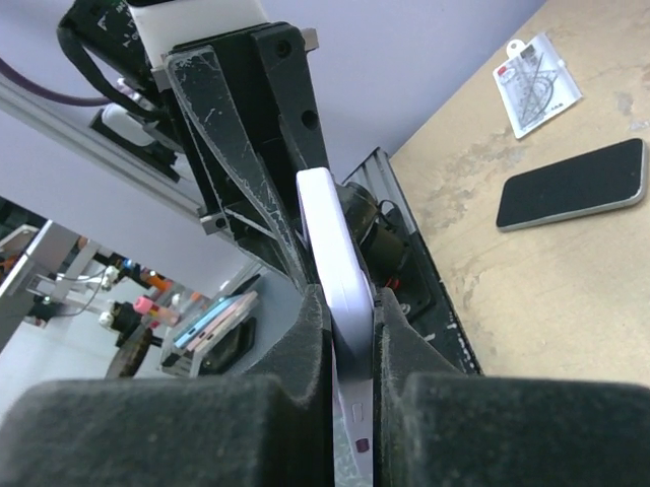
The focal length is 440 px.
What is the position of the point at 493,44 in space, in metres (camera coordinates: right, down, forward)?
(0.264, -0.313, 0.674)

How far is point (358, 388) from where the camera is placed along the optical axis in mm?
116

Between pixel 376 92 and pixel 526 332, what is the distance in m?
0.48

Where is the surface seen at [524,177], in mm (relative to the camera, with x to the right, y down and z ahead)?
(217, -72, 462)

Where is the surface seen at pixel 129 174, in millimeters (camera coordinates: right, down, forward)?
(-321, -115, 756)

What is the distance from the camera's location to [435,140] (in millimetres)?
662

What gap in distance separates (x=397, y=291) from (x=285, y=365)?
0.46 meters

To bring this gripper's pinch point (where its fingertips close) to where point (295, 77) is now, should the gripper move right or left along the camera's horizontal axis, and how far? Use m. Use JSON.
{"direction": "left", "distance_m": 0.024}

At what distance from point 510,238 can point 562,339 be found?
0.13 m

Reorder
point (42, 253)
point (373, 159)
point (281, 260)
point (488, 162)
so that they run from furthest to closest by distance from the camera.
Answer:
point (42, 253)
point (373, 159)
point (488, 162)
point (281, 260)

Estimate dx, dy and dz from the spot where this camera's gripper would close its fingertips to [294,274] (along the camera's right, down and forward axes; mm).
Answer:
(-24, -4, 45)

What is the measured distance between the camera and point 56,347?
2647mm

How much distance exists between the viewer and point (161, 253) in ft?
3.37

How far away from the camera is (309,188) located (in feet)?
0.49

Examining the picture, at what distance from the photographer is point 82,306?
53.40 inches

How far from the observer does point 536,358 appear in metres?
0.36

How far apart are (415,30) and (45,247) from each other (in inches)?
39.43

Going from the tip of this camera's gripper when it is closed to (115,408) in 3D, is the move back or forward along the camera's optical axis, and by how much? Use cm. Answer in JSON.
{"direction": "back", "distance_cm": 11.5}

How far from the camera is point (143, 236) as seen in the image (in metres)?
0.99

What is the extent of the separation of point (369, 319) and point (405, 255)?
44.3 centimetres

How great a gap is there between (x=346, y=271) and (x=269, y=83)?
0.374 ft

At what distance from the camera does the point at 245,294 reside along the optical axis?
33.06 inches

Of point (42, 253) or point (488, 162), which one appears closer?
point (488, 162)

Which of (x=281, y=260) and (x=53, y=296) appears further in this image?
(x=53, y=296)

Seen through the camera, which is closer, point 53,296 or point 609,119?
point 609,119

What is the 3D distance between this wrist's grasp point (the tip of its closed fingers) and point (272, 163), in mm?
101

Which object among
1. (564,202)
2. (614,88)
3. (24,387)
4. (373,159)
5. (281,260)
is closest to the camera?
(281,260)
